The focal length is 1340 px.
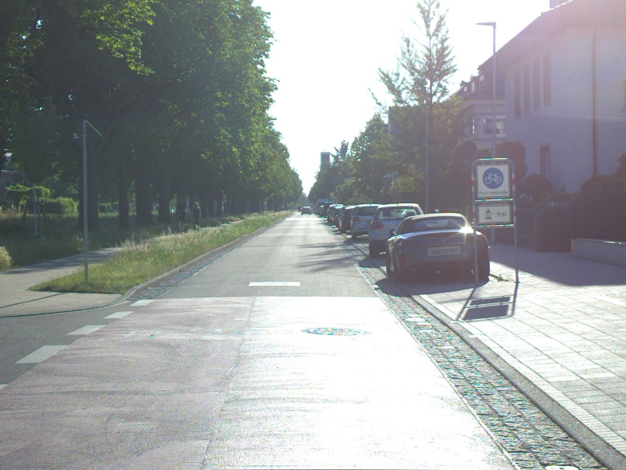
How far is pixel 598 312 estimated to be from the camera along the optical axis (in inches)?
687

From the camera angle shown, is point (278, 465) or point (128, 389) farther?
point (128, 389)

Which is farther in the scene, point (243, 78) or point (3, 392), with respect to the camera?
point (243, 78)

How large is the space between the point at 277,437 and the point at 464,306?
11480mm

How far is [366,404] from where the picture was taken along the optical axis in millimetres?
10329

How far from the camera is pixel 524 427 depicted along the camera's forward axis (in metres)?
9.47

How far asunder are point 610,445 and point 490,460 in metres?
0.95

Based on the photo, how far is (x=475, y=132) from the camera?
72691mm

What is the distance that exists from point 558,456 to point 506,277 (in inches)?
726

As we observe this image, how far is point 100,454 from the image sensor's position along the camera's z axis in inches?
331

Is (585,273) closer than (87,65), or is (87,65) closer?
(585,273)

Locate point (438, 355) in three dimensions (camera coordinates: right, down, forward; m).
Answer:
(1.30, 1.23, 13.87)

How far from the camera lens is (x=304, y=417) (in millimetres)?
9713

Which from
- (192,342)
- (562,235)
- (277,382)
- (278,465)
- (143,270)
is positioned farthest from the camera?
(562,235)

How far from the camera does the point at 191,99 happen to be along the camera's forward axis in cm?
5404

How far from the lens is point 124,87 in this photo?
51.0m

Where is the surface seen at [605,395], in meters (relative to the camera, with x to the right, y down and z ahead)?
(2.31, 1.26, 10.60)

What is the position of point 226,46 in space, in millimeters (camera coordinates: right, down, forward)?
(-3609, -7835, 56080)

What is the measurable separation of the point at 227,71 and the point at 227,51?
10.0 ft

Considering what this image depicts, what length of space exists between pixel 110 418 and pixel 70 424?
11.2 inches

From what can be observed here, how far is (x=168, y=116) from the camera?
205ft

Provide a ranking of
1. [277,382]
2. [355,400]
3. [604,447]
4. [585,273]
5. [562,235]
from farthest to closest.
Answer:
[562,235], [585,273], [277,382], [355,400], [604,447]

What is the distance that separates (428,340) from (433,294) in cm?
794
